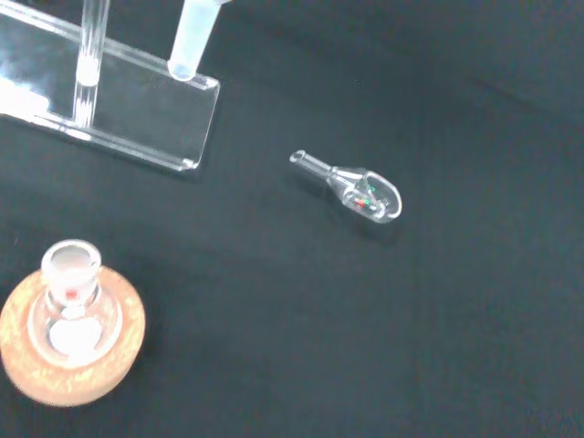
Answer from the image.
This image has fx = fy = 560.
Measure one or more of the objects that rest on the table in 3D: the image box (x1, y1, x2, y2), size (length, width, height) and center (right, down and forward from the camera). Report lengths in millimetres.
- small glass pear-shaped flask: [27, 240, 122, 369]; [48, 46, 88]; [-120, 55, 314] mm
- small glass pear-shaped flask: [289, 151, 402, 224]; [106, 31, 21]; [48, -30, 486] mm

